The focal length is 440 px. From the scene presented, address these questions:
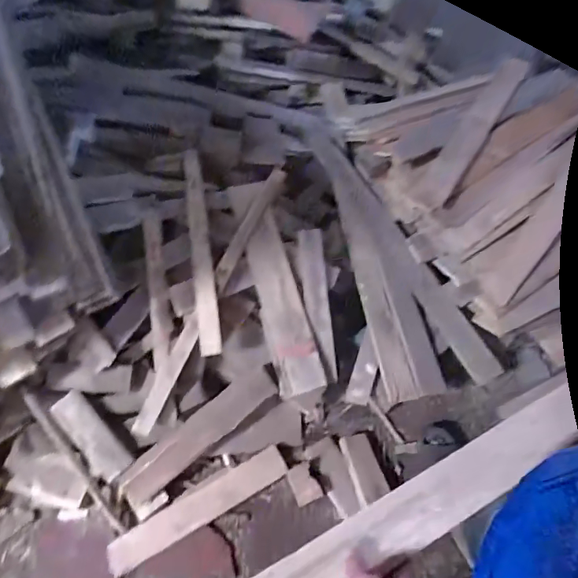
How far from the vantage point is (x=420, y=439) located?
53.57 inches

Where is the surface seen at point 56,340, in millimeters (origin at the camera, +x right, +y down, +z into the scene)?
(-588, 130, 1114)

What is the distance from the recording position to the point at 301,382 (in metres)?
1.28

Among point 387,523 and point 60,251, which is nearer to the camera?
point 387,523

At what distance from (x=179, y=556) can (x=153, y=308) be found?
2.248ft

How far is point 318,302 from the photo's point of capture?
1.38 metres

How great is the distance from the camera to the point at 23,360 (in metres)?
1.17

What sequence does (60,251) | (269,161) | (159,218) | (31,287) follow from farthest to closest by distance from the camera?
(269,161) > (159,218) > (60,251) > (31,287)

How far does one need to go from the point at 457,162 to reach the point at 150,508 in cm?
142.1

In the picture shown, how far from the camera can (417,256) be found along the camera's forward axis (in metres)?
1.45

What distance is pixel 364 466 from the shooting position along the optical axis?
1.32 meters

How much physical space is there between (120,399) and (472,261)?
1176mm

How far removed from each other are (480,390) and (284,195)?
2.936 feet

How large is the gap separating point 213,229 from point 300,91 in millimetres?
685

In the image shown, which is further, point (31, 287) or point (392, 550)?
point (31, 287)

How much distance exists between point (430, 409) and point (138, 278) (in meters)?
0.99

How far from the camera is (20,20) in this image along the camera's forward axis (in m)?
1.55

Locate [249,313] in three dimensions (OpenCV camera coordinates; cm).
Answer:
(-12.4, 7.7, 137.4)

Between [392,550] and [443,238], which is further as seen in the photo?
[443,238]

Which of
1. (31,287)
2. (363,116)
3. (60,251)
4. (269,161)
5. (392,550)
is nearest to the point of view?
(392,550)

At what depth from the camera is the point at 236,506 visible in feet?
4.17

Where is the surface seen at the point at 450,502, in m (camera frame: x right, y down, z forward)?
(0.225, 0.296, 0.613)

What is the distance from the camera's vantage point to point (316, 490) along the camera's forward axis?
1261 mm
